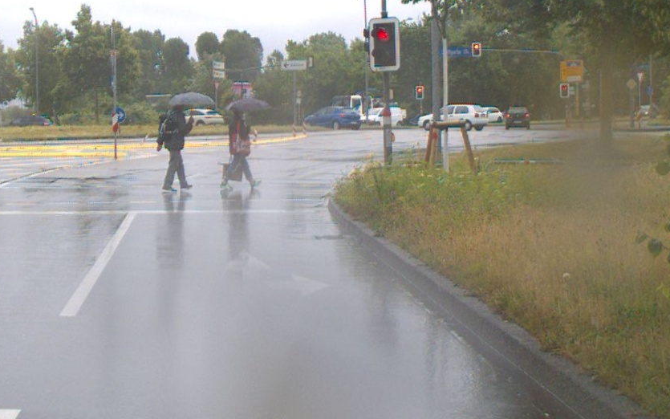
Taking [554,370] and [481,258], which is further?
[481,258]

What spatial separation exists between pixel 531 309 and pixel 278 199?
5401 cm

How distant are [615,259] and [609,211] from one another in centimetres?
380

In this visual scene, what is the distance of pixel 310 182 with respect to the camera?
62.7 metres

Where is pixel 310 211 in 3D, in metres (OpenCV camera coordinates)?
(-1.18, 0.10, 63.03)

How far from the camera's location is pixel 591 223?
13128 mm

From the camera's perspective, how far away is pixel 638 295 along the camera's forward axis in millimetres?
9094

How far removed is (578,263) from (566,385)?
307 centimetres

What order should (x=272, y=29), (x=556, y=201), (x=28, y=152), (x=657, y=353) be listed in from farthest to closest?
(x=272, y=29)
(x=28, y=152)
(x=556, y=201)
(x=657, y=353)

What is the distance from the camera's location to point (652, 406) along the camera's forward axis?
21.2ft

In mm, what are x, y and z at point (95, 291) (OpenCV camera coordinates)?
(-2065, 675, 11138)

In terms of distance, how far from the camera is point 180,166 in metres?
24.4

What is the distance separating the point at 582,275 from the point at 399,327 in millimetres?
15521

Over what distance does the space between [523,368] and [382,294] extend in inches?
350

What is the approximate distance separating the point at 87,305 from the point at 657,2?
23.9 metres

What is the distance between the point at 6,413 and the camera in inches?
261

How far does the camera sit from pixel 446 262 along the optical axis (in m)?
11.7

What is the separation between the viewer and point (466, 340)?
367 inches

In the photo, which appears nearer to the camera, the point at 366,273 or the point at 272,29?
the point at 366,273

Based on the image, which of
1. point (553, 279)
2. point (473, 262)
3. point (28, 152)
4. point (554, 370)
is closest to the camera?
point (554, 370)

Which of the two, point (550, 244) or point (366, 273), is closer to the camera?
point (550, 244)

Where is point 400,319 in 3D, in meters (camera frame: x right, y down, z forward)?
(1.26, 2.03, 25.39)

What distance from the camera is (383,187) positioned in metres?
17.0
